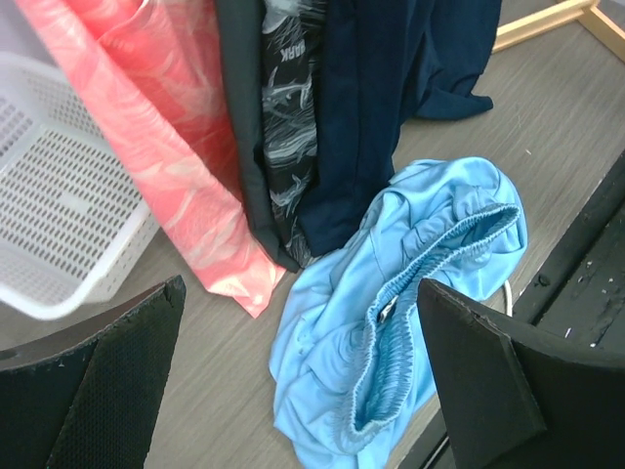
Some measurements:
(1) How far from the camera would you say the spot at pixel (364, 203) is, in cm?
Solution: 46.3 centimetres
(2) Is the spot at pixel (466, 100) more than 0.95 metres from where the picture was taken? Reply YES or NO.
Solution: NO
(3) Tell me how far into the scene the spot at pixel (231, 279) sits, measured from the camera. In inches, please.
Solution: 17.3 inches
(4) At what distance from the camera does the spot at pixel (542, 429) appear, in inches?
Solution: 2.9 inches
